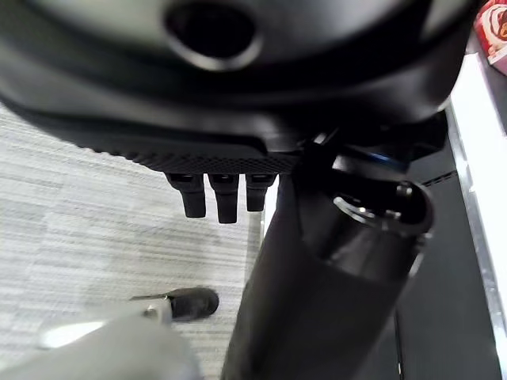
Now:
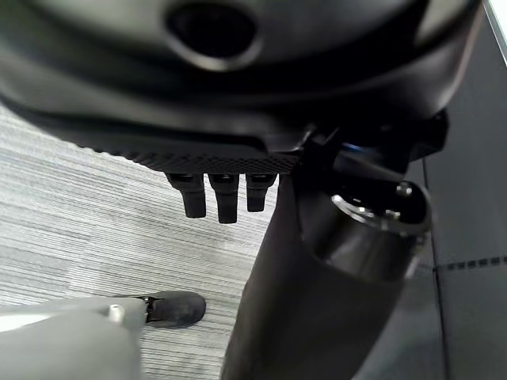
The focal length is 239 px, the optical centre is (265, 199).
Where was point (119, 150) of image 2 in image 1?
on the gripper
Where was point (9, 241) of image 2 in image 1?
out of view
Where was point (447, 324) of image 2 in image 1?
hidden
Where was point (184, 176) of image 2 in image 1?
on the gripper
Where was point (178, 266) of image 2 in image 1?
[156, 208]
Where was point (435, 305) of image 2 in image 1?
hidden
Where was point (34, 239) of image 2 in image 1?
[6, 192]
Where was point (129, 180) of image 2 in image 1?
hidden
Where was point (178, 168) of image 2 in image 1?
on the gripper
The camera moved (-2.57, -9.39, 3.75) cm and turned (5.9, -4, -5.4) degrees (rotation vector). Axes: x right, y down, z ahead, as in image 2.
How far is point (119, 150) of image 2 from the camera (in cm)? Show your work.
In image 1: it moves with the camera, so can't triangulate
Estimated depth ≈ 7.3 cm
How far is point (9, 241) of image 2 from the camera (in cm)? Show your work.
In image 1: out of view, so can't triangulate
Estimated depth ≈ 47.4 cm
